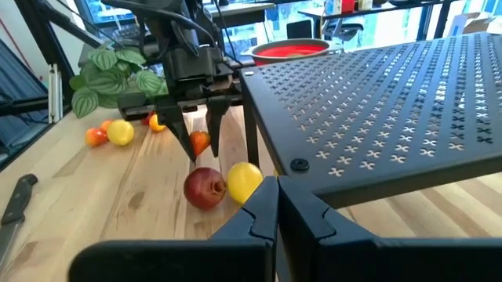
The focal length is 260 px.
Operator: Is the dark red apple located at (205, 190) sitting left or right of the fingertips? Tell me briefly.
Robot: Looks like left.
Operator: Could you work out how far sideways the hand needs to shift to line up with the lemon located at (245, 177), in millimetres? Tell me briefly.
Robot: About 24 mm left, I think.
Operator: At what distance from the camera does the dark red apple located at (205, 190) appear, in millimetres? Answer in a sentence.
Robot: Its depth is about 280 mm.
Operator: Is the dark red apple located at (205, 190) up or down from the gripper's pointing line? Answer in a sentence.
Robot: Move the gripper down.
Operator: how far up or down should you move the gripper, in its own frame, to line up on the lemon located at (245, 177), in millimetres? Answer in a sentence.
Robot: You'd move 82 mm down.
